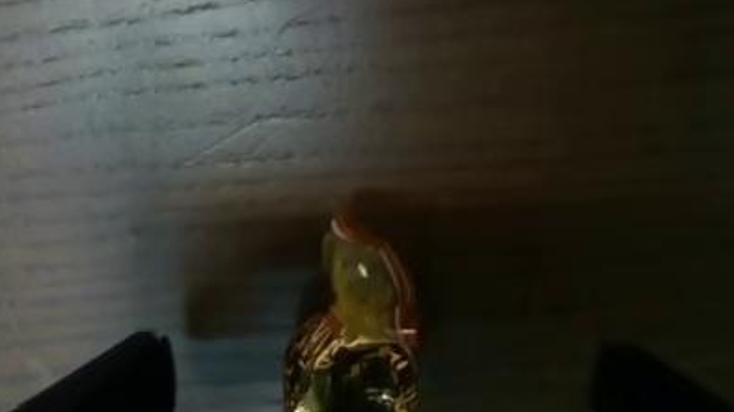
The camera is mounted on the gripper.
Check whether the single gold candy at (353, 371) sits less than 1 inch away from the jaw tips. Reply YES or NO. YES
